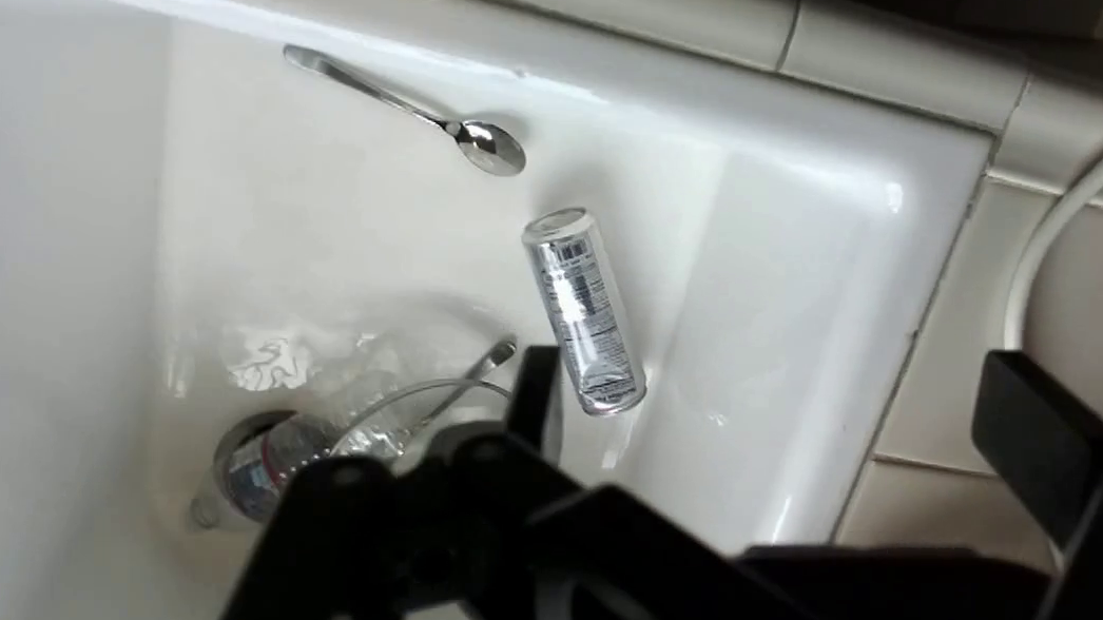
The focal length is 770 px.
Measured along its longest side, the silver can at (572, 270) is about 0.150 m.
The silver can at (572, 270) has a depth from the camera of 0.507 m.
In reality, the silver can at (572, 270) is 0.050 m wide.
